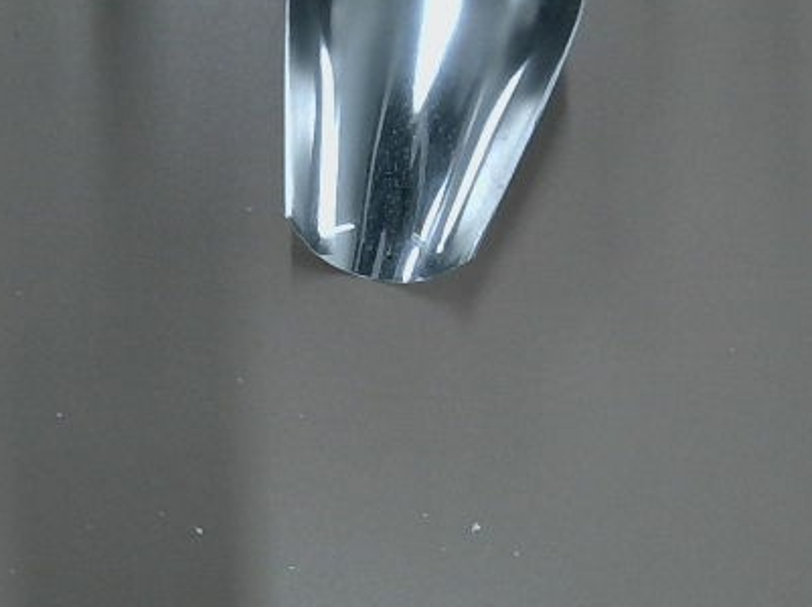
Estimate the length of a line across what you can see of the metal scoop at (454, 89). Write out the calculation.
Actual span ≈ 9.0 cm
Opposite edges: (286, 89), (551, 89)
Span in pixels = 551 - 286 = 265 px
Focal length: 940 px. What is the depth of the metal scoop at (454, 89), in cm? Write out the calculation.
Distance from the camera = focal length × actual span / span in pixels = 940 × 9.0 / 265 = 31.9 cm
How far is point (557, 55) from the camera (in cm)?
31.4
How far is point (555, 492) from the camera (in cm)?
34.5
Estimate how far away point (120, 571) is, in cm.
35.3
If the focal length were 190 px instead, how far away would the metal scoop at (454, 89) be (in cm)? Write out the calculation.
Distance from the camera = focal length × actual span / span in pixels = 190 × 9.0 / 265 = 6.5 cm
